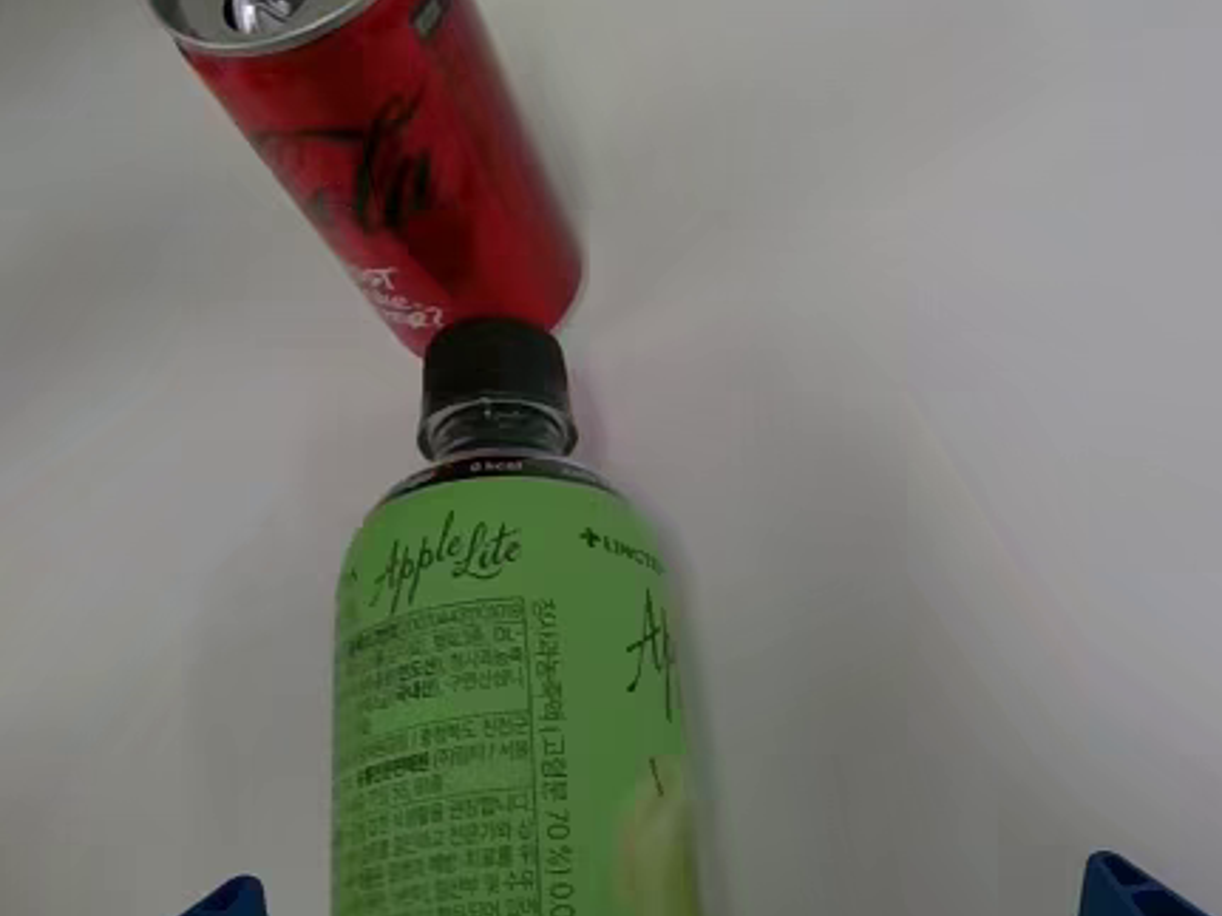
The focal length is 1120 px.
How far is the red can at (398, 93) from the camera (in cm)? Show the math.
Actual span ≈ 4.8 cm
Edges: (268, 165), (489, 44)
Span in the image = √((489 - 268)² + (165 - 44)²) = 252 px
Depth = focal length · actual span / span in the image = 1120 · 4.8 / 252 = 21.3 cm
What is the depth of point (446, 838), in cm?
16.7
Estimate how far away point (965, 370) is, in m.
0.251
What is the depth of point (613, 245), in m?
0.284
